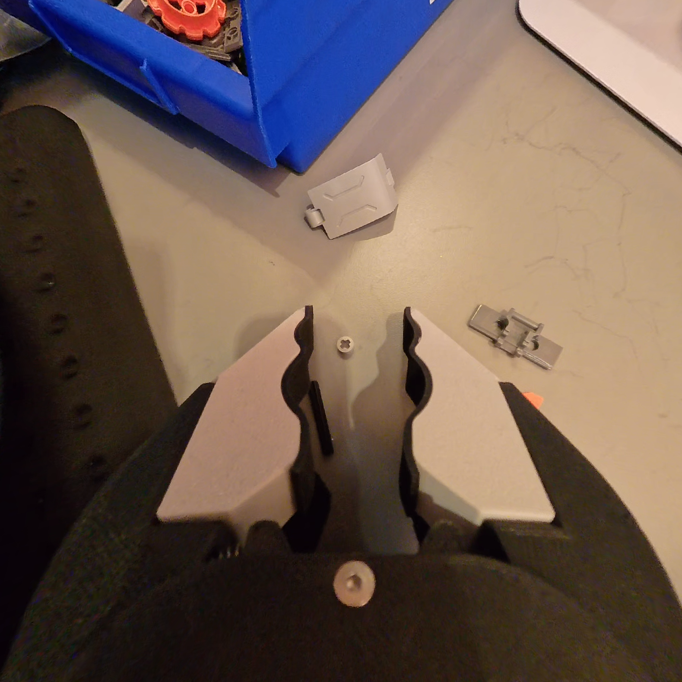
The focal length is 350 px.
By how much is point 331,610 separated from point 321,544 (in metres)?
0.100

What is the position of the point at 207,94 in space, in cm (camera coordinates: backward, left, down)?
(-14.0, 5.1, -9.6)

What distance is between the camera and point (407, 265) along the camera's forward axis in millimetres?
164

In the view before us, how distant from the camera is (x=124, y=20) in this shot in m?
0.154

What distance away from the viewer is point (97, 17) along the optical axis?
157 mm

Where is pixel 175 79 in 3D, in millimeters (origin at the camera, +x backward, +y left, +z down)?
(-146, 66, -106)

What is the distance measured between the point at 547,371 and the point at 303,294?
4.46 inches

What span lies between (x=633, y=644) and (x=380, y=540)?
0.324ft

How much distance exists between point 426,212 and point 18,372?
19.1 cm

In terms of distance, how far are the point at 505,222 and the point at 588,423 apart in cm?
9.7

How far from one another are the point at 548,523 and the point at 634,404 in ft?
0.367

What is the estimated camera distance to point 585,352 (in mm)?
142

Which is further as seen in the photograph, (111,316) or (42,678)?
(111,316)

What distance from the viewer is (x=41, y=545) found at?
130 mm

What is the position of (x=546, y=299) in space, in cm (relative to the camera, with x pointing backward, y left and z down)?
(-15.1, -9.3, -1.8)

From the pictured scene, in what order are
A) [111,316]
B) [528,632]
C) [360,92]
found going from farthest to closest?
[360,92]
[111,316]
[528,632]

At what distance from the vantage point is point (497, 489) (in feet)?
0.212

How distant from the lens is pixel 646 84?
0.170 meters

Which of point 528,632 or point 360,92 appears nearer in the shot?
point 528,632

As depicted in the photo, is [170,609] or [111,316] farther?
[111,316]

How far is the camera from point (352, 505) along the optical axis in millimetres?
139

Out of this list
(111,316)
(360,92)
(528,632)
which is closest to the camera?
(528,632)

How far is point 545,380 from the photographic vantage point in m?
0.142
